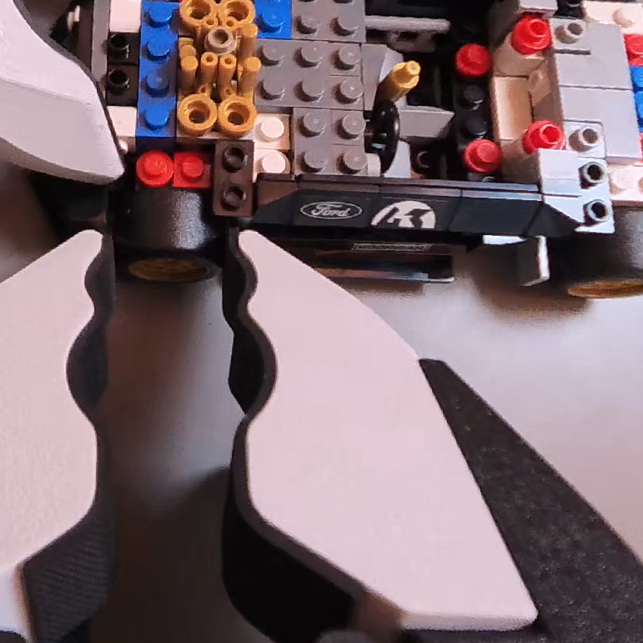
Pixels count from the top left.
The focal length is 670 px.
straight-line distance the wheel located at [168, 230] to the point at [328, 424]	61 mm
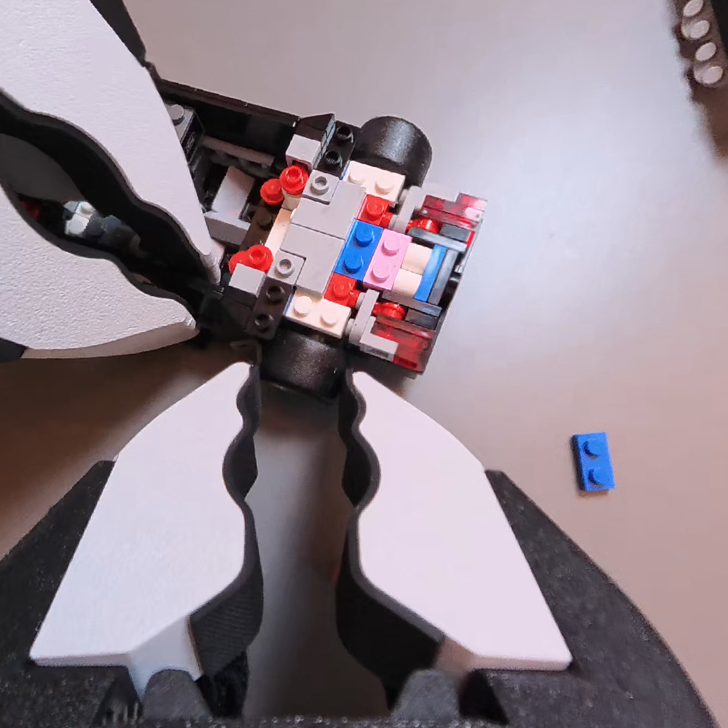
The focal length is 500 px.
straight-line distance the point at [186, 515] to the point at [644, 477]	131 mm
